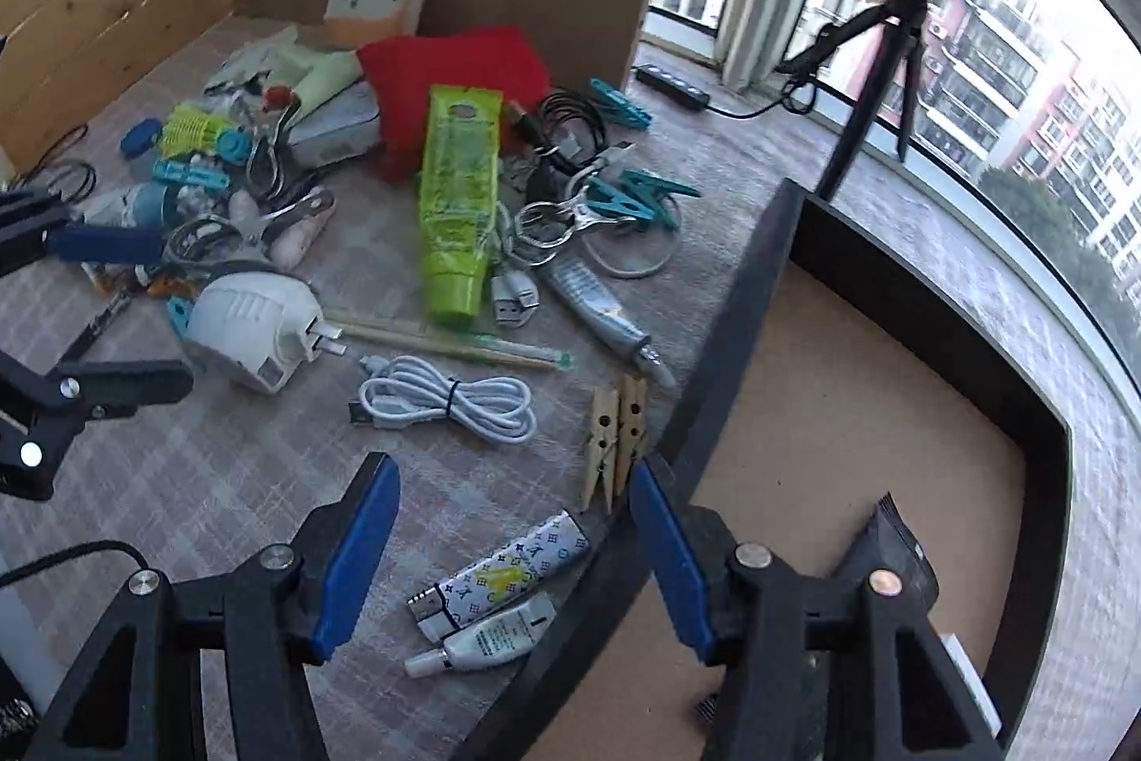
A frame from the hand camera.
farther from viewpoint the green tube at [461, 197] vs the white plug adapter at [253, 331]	green tube
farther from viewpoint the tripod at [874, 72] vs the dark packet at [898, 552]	tripod
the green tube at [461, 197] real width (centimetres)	4.3
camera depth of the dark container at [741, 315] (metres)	0.191
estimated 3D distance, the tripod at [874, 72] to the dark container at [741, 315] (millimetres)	228
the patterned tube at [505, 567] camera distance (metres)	0.188
